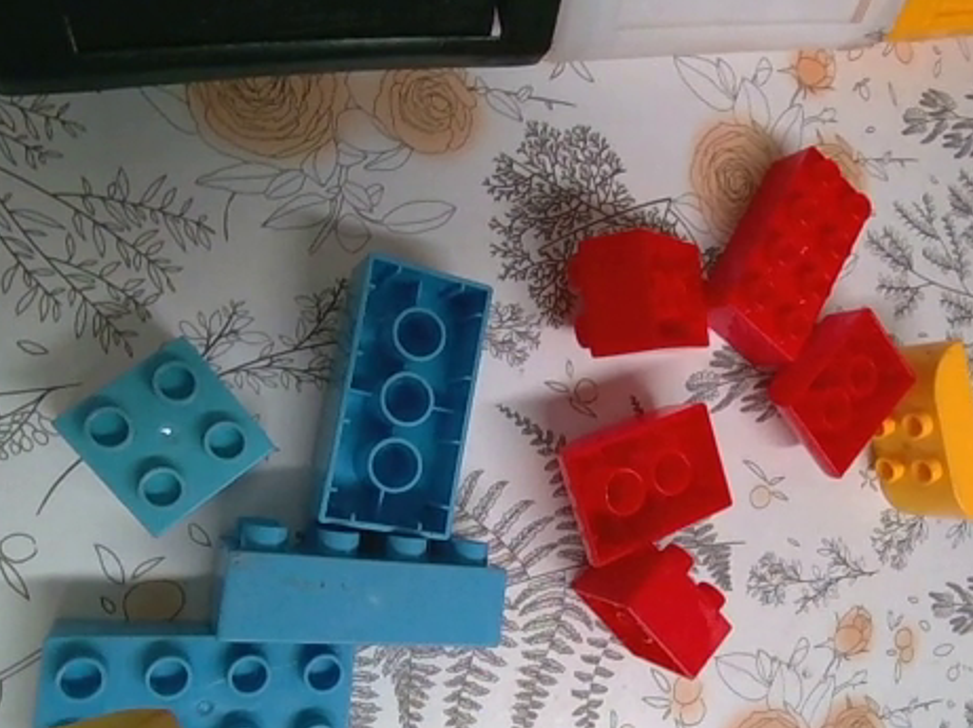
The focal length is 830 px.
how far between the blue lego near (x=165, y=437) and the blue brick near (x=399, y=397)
roughly 5.3 cm
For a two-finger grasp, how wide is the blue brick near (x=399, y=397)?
roughly 3.3 cm
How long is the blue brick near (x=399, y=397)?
roughly 6.4 cm
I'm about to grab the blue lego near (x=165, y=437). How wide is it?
roughly 3.1 cm
